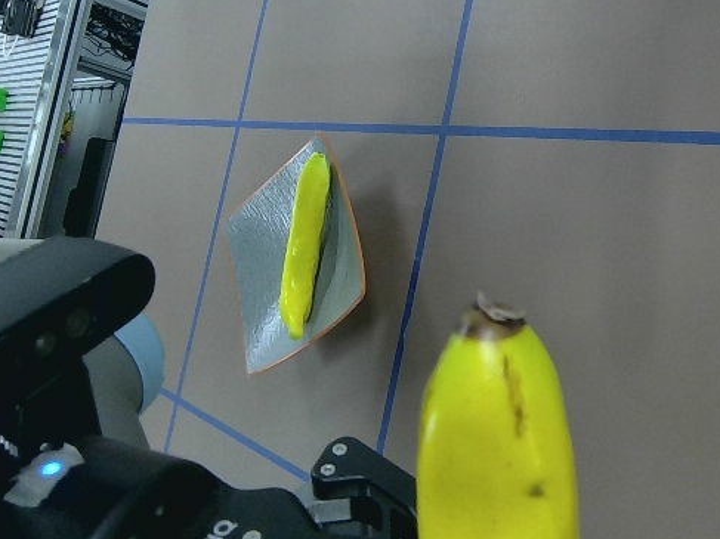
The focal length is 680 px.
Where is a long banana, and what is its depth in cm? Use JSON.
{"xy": [497, 489], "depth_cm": 14.3}
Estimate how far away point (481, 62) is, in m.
0.702
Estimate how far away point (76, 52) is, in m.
1.760
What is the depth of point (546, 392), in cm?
14.9
